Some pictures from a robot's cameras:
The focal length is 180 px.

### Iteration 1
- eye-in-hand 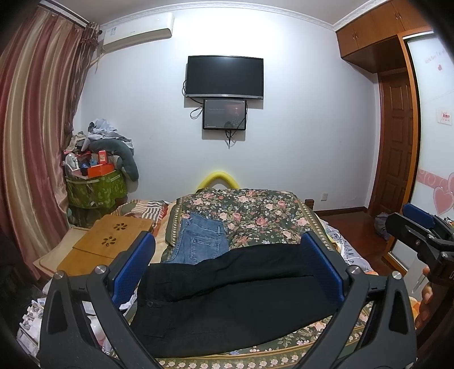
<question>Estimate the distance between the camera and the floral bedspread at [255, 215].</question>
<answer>0.88 m.</answer>
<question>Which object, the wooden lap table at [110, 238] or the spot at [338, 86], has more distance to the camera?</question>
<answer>The spot at [338, 86].</answer>
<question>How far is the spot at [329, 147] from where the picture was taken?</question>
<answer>1.74 m.</answer>
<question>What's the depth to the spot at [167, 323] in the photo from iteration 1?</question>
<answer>0.27 m.</answer>

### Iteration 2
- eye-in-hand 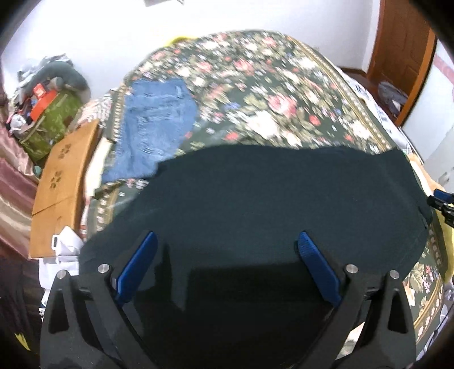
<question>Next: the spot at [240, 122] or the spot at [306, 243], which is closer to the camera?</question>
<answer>The spot at [306, 243].</answer>
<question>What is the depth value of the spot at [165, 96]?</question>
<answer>0.43 m.</answer>
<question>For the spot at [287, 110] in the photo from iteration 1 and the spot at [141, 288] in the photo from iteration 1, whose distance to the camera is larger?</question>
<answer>The spot at [287, 110] in the photo from iteration 1.</answer>
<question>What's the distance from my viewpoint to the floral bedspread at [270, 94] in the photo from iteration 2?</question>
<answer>0.29 m.</answer>

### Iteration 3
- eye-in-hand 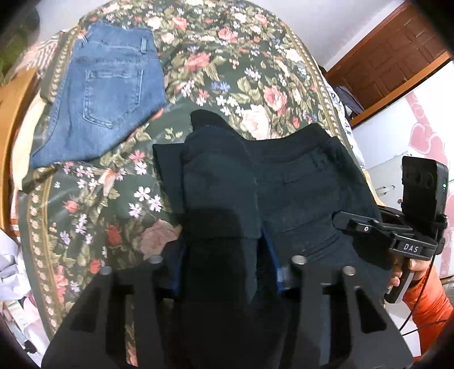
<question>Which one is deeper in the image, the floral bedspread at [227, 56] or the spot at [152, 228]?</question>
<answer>The floral bedspread at [227, 56].</answer>

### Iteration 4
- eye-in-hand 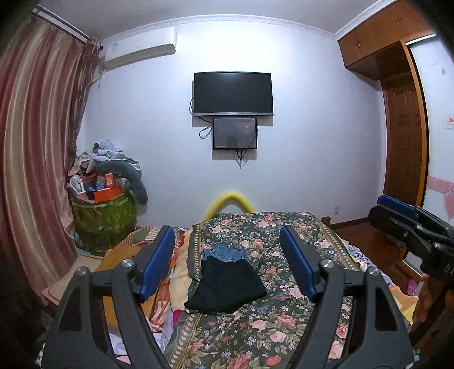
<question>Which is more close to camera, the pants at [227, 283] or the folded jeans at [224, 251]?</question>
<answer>The pants.</answer>
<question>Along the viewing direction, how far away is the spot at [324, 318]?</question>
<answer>0.05 m.</answer>
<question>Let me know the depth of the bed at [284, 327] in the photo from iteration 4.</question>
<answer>0.29 m.</answer>
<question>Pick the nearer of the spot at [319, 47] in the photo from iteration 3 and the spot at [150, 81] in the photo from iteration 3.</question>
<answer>The spot at [150, 81] in the photo from iteration 3.</answer>
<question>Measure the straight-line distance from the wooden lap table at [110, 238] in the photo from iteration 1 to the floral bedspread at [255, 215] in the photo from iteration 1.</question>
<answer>0.73 m.</answer>
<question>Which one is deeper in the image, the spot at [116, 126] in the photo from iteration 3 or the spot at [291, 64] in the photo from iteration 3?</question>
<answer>The spot at [291, 64] in the photo from iteration 3.</answer>
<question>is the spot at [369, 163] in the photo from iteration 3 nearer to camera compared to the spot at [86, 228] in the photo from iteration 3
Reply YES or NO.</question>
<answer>NO.</answer>
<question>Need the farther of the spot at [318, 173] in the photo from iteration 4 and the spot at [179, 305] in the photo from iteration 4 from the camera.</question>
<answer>The spot at [318, 173] in the photo from iteration 4.</answer>
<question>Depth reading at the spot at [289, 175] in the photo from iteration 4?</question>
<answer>1.69 m.</answer>
